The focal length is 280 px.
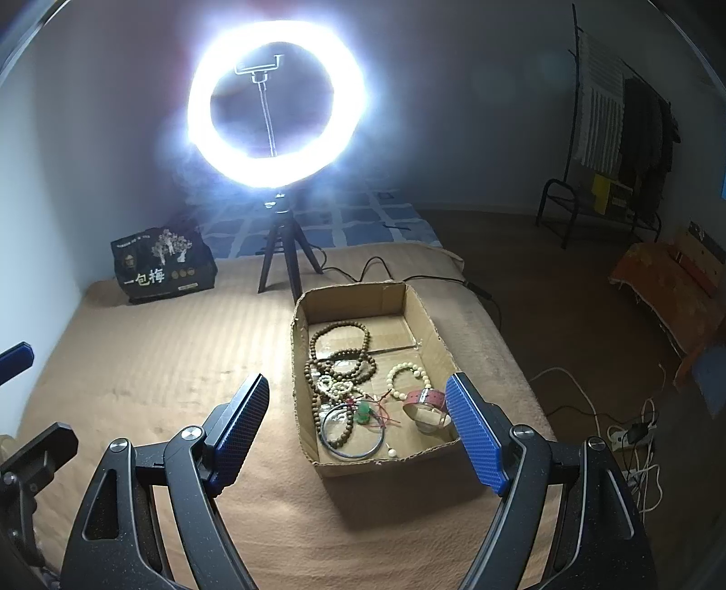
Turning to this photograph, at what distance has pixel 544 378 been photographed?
0.694 meters

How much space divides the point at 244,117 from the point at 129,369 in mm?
454

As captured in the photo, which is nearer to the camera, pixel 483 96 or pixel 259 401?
pixel 259 401

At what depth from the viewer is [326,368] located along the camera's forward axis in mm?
359

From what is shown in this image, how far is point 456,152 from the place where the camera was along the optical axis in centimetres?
150.9

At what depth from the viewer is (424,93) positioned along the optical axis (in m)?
1.276

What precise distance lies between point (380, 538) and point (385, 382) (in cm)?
20.0

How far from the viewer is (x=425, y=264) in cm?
58.8

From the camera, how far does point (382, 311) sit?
17.73 inches

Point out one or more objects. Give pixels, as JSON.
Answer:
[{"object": "cardboard box", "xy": [302, 363]}, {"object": "bead bracelets", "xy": [345, 359]}]

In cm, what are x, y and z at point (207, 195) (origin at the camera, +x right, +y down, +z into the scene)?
(-65.8, -46.2, 103.3)

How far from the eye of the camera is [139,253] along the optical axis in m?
0.452

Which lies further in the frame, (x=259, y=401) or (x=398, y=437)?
(x=398, y=437)

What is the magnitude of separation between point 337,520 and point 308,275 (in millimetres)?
449

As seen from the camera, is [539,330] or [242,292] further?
[539,330]

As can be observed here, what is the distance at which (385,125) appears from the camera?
1399 millimetres

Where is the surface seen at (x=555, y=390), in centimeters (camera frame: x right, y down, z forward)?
(59.3, 26.8, 65.4)

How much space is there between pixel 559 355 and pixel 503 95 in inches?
61.86
